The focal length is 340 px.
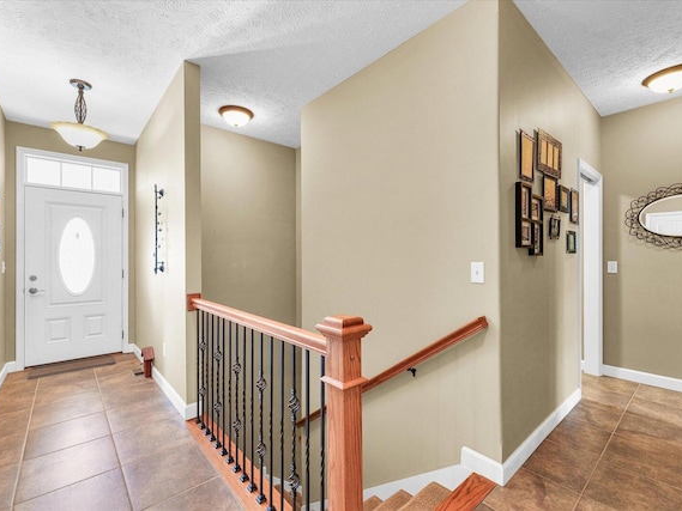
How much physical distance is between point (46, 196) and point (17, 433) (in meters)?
2.66

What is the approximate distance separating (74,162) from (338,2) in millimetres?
3735

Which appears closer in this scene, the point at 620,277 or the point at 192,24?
the point at 192,24

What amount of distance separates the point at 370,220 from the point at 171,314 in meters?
1.88

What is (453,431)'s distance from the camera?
83.0 inches

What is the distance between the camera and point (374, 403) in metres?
2.63

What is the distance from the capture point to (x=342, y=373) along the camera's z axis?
1.23 m

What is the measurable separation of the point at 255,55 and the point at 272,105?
33.3 inches

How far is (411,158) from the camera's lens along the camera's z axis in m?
2.37

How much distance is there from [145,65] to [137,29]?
1.48ft

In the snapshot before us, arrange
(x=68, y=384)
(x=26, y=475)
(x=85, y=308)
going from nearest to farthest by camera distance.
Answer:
1. (x=26, y=475)
2. (x=68, y=384)
3. (x=85, y=308)

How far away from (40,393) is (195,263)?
2.01 meters

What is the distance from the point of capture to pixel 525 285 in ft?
7.19

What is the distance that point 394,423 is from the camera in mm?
2455

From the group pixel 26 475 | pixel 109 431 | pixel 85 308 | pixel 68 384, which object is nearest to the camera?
pixel 26 475

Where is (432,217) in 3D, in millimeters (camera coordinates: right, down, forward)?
(585, -248, 2241)

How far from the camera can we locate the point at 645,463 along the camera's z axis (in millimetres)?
2125

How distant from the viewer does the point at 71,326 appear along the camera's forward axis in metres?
3.97

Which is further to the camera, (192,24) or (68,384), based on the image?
(68,384)

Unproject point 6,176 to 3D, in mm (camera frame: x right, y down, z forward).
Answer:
(-3580, -846, 3589)

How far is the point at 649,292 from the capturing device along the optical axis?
3388 mm

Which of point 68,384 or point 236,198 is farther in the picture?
point 236,198

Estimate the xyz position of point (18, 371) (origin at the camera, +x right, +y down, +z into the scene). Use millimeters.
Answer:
(-3470, 1250, 3612)
